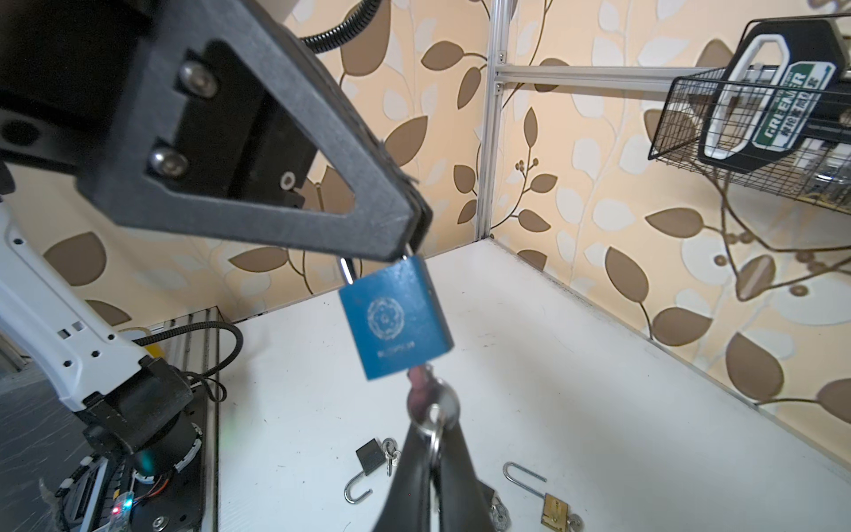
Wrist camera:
- From the camera, how far is the blue padlock located at (x=391, y=305)? Round it.
- 7 centimetres.
- Planning a pinch grasp: is the blue padlock located at (x=391, y=305) narrower than the 4 centimetres finger gap?
- Yes.
